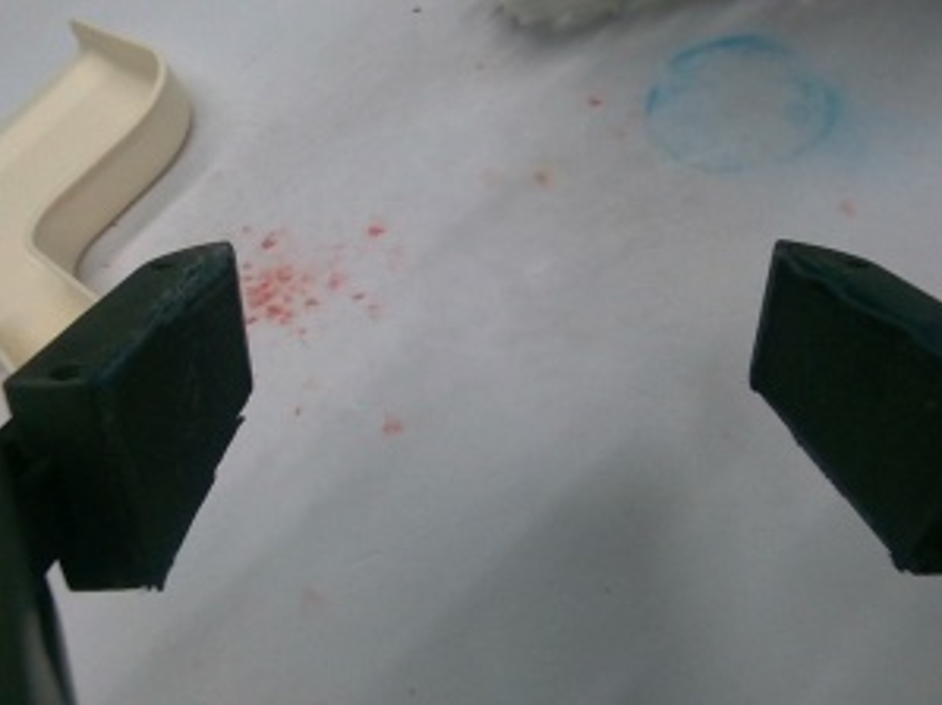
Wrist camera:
gripper aperture needed for the blue stain? Tell me briefly.
About 4.4cm across.
Checking: how far is the blue stain from my camera right now? Tell me briefly.
About 17.2cm from the camera.
